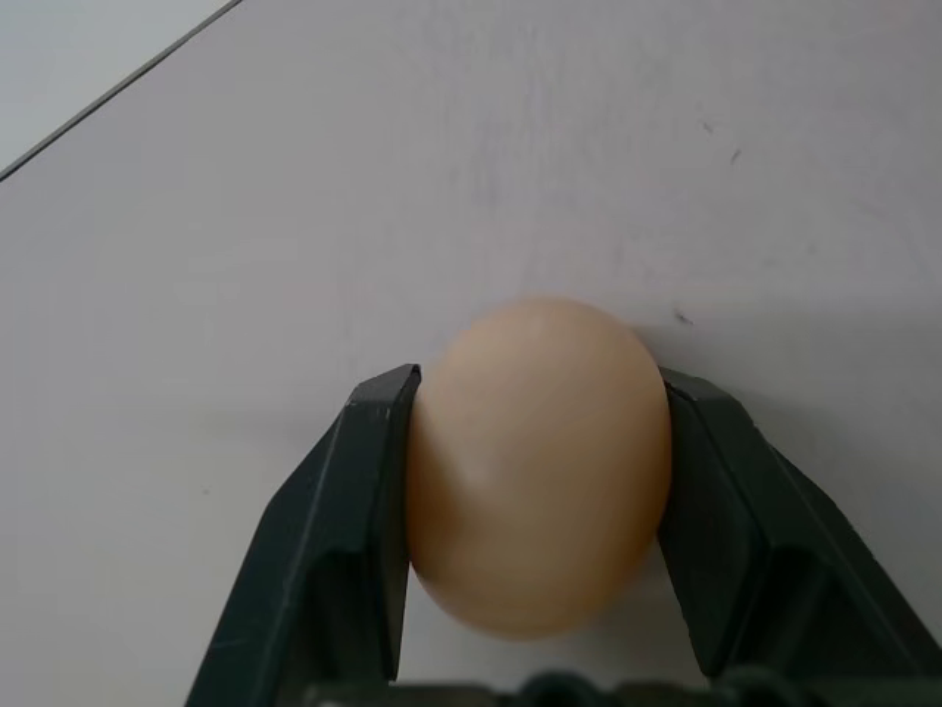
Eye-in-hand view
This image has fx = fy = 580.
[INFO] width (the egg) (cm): 3.6
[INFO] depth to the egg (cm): 7.3
